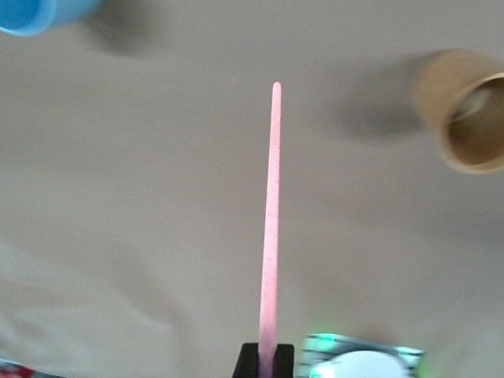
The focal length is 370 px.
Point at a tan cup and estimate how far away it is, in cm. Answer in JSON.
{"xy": [487, 109], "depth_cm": 36.5}
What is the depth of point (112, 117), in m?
0.448
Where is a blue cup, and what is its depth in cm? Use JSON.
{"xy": [26, 18], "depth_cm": 32.1}
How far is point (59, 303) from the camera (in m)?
0.651
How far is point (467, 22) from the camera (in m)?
0.360
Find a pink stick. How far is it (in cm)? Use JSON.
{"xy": [267, 335], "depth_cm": 15.2}
